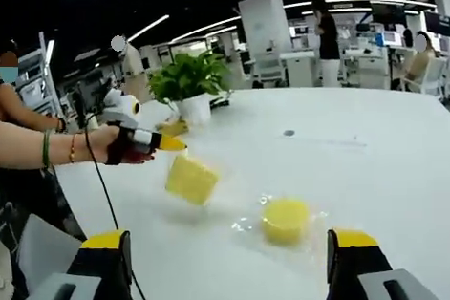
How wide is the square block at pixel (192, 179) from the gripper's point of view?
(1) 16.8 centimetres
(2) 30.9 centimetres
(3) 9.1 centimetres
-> (3)
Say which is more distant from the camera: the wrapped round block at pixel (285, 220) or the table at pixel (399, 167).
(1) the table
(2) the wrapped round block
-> (1)
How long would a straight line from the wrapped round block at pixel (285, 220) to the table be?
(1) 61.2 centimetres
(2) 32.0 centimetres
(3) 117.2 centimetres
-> (2)
